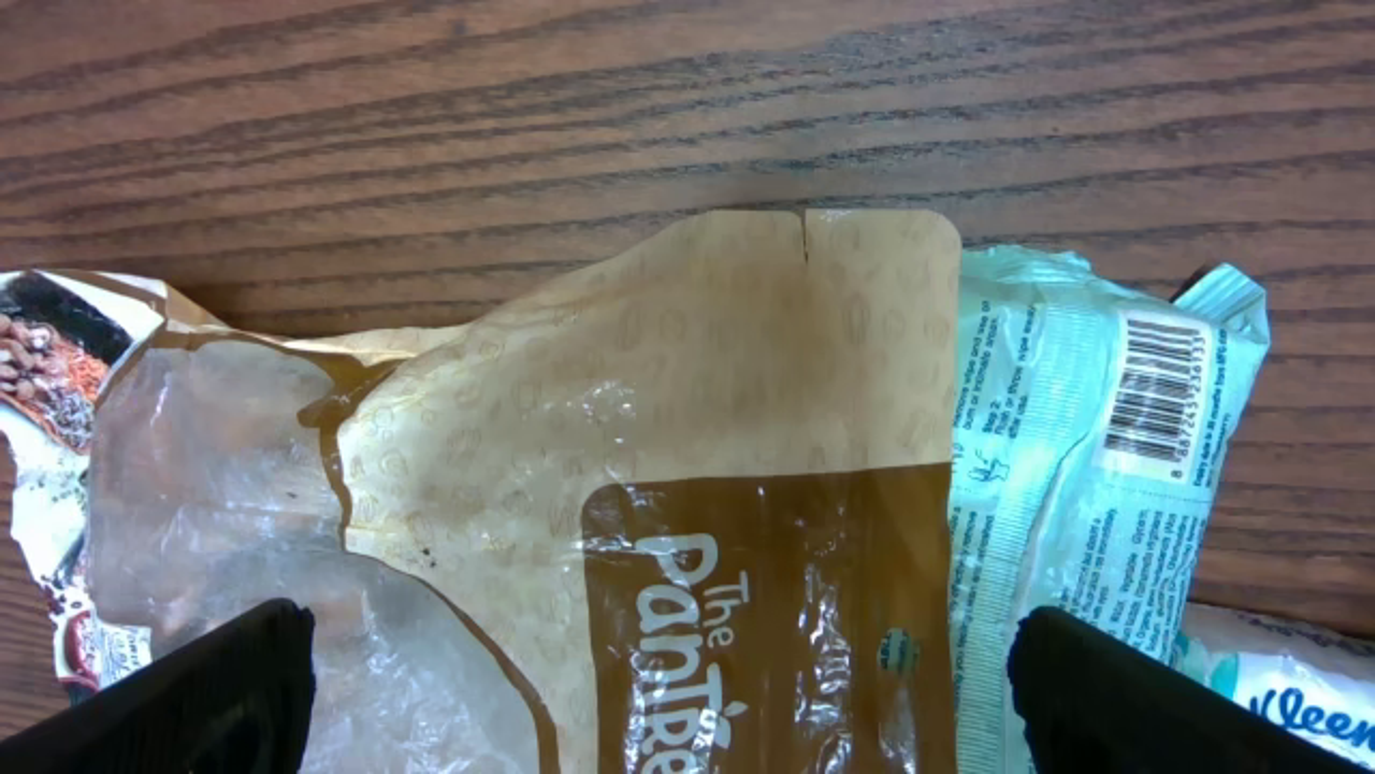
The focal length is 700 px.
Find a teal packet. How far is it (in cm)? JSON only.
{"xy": [1064, 454], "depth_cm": 12.3}
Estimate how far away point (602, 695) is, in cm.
12.0
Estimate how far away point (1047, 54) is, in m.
0.14
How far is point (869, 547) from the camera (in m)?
0.12
